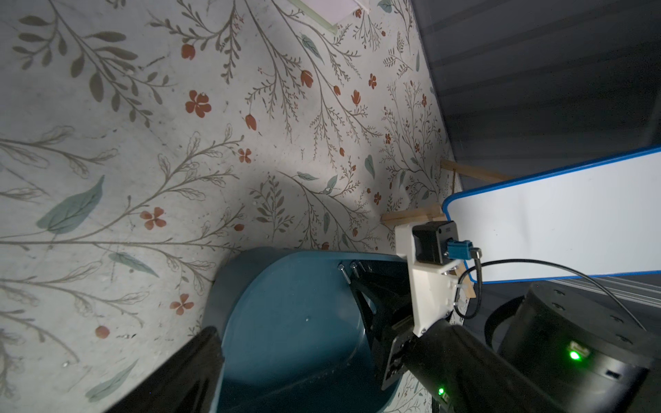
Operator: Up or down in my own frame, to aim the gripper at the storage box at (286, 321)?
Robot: Down.
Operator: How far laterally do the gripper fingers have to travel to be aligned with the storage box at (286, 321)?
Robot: Left: 4.4 centimetres.
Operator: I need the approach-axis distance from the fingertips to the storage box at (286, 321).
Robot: ~9.8 centimetres.
